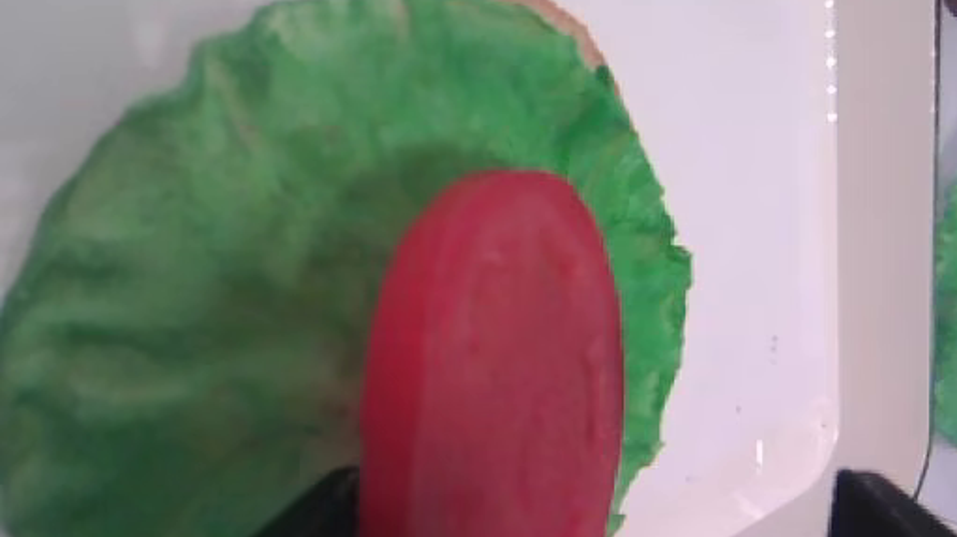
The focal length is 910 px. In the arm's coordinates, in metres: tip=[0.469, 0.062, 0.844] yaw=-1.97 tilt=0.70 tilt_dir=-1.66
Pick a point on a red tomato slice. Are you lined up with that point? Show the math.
Red tomato slice: at (491, 449)
Spot straight below the gripper: (556, 479)
Error right in the image ≈ -0.014 m
Error up in the image ≈ 0.009 m
Image right, in the arm's axes = (cos(yaw), sin(yaw)) = (cos(-1.97), sin(-1.97)) = (-0.389, -0.921)
Image up, in the arm's axes = (-sin(yaw), cos(yaw)) = (0.921, -0.389)
Move = error right · image right + error up · image up = -0.014 · (-0.389, -0.921) + 0.009 · (0.921, -0.389) = (0.014, 0.009) m
Goal = tip + move = (0.469, 0.062) + (0.014, 0.009) = (0.483, 0.071) m
Distance to move = √(0.014² + 0.009²) = 0.017 m
Lined up (within 0.02 m)? 0.017 < 0.02, so yes
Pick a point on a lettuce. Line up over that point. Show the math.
Lettuce: at (186, 373)
Spot straight below the gripper: (556, 479)
Error right in the image ≈ -0.039 m
Error up in the image ≈ 0.016 m
Image right, in the arm's axes = (cos(yaw), sin(yaw)) = (cos(-1.97), sin(-1.97)) = (-0.389, -0.921)
Image up, in the arm's axes = (-sin(yaw), cos(yaw)) = (0.921, -0.389)
Move = error right · image right + error up · image up = -0.039 · (-0.389, -0.921) + 0.016 · (0.921, -0.389) = (0.030, 0.030) m
Goal = tip + move = (0.469, 0.062) + (0.030, 0.030) = (0.499, 0.092) m
Distance to move = √(0.030² + 0.030²) = 0.042 m
Lined up before moving (within 0.02 m)? 0.042 ≥ 0.02, so no
